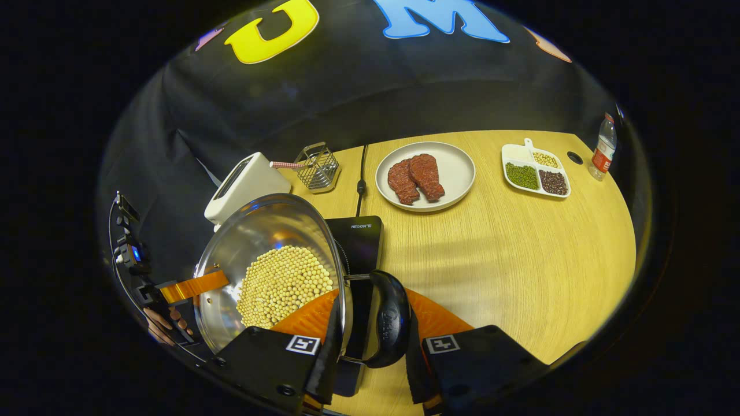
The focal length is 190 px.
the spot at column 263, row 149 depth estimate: 22.1 inches
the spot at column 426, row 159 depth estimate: 14.7 inches
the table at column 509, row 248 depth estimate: 8.8 inches
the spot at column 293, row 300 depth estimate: 7.2 inches
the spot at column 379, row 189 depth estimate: 13.8 inches
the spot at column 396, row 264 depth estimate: 11.2 inches
